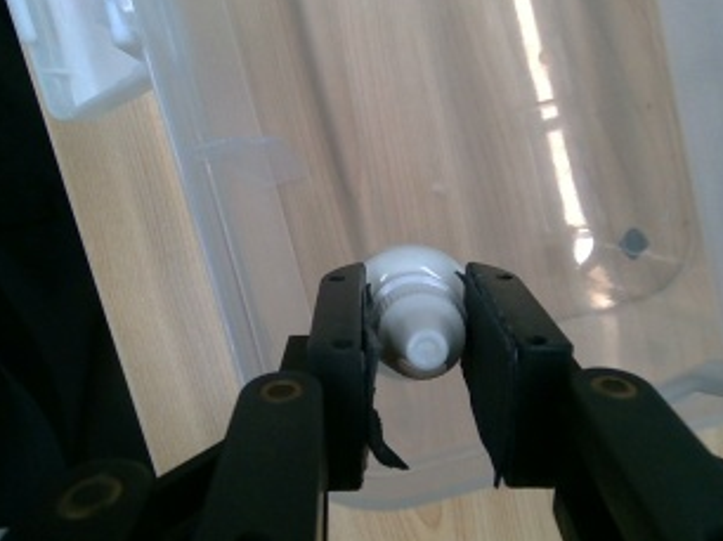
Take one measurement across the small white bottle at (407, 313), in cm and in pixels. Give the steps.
Actual span: about 1.7 cm
Opposite edges: (376, 313), (464, 313)
Span in the image = 464 - 376 = 88 px
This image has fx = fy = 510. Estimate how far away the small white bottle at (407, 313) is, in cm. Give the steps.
Distance from the camera = focal length * actual span / span in the image = 510 * 1.7 / 88 = 9.9 cm
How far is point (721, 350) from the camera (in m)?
0.237
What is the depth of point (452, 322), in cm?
9.5
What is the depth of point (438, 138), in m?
0.223
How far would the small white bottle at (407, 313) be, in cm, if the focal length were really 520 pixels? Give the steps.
Distance from the camera = focal length * actual span / span in the image = 520 * 1.7 / 88 = 10.0 cm
